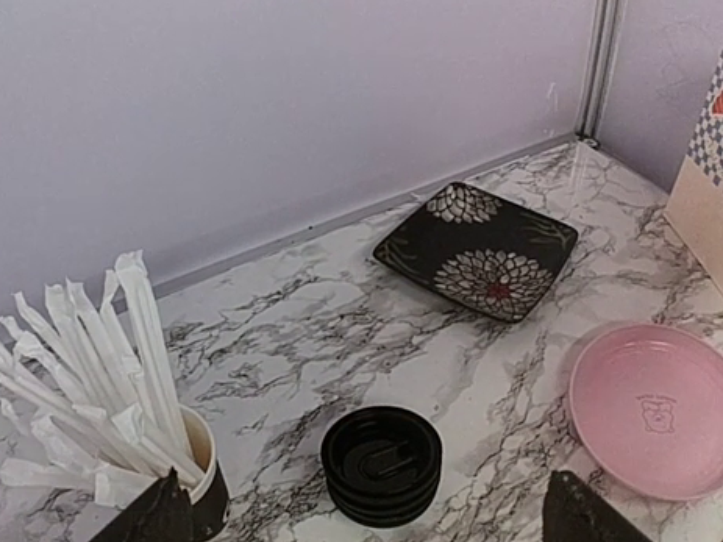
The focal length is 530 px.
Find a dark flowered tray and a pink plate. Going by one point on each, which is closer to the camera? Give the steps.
Dark flowered tray: at (478, 249), depth ~ 62.1 cm
Pink plate: at (661, 410), depth ~ 43.3 cm
Compare the depths: 43.3 < 62.1
Closer to the camera: pink plate
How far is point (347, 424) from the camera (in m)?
0.395
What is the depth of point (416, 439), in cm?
38.6
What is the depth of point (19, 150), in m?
0.448
